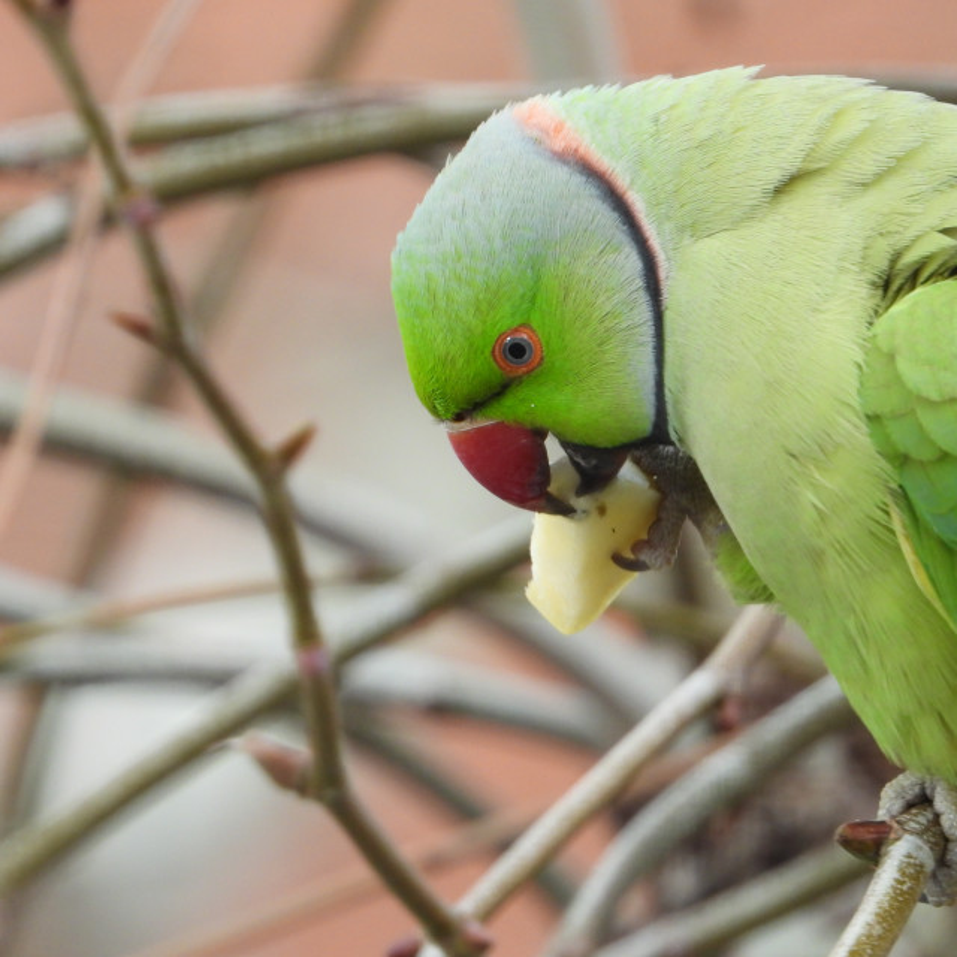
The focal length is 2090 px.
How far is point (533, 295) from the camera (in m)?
0.20
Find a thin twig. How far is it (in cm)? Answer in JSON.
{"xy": [622, 763], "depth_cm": 21.5}
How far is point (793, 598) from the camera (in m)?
0.20
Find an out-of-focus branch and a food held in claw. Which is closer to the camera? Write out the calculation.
Out-of-focus branch: pixel (696, 805), depth ≈ 25.1 cm
Food held in claw: pixel (586, 546), depth ≈ 21.9 cm
Compare the depths: 21.9 < 25.1
Closer: food held in claw
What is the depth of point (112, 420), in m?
0.34
